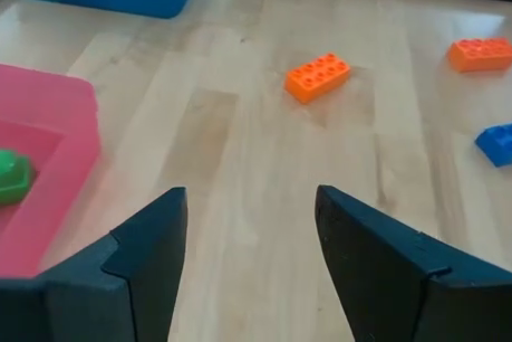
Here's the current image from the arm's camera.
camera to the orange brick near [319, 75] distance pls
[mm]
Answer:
Roughly 375 mm.
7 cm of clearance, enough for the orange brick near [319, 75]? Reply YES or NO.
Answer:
YES.
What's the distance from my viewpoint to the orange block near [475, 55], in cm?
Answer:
Roughly 40.4 cm.
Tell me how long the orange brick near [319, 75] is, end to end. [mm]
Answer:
Roughly 69 mm.
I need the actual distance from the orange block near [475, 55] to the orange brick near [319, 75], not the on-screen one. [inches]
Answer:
Roughly 7.5 in.
